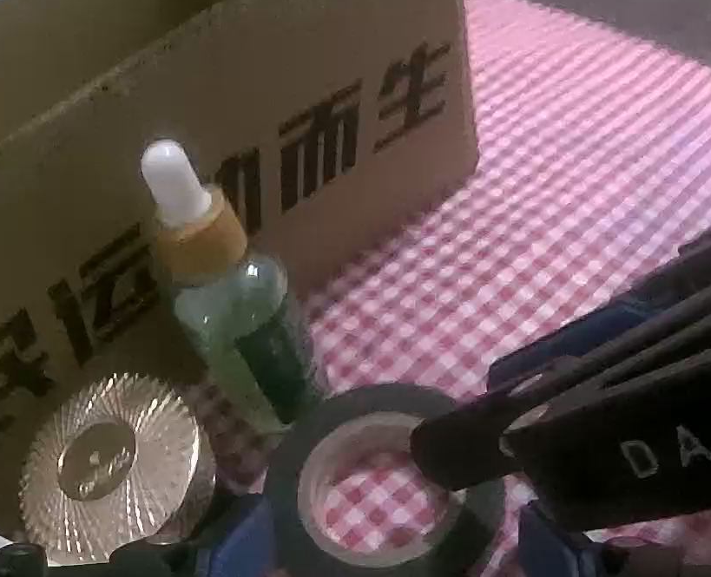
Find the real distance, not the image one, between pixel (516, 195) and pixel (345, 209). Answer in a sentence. That's roughly 6.9 cm.
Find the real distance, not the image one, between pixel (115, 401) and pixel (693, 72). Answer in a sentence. That's roughly 29.9 cm.
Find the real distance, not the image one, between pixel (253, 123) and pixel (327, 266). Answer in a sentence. That's roughly 6.9 cm.
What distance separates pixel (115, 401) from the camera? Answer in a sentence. Its depth is about 16.1 cm.
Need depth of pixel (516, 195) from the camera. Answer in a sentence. It's about 24.3 cm away.
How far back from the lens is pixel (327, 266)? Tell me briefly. 23.1 cm or so.
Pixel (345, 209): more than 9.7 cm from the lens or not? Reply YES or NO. YES
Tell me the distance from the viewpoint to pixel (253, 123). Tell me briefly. Looks like 17.7 cm.
